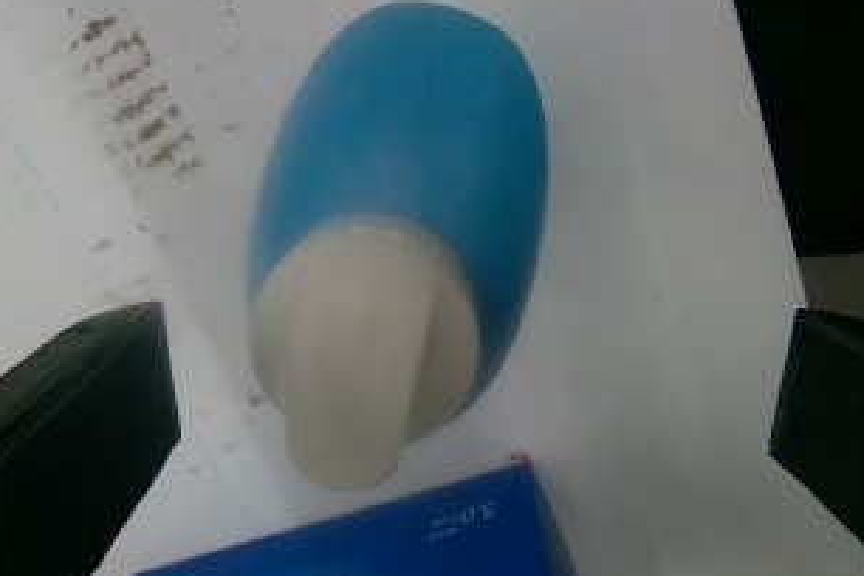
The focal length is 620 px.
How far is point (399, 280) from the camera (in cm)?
8.1
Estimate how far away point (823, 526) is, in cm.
30.7
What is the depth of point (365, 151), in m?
0.096
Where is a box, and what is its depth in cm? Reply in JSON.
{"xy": [456, 552], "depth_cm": 26.8}
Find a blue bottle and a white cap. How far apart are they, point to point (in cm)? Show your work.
Blue bottle: at (399, 221), depth ≈ 8.9 cm
White cap: at (365, 328), depth ≈ 7.9 cm
Offset in the image plane ≈ 1.5 cm
Depth offset = 8.9 - 7.9 = 1.0 cm
Straight-line distance = sqrt(offset in the image plane^2 + depth offset^2) = sqrt(1.5^2 + 1.0^2) = 1.8 cm
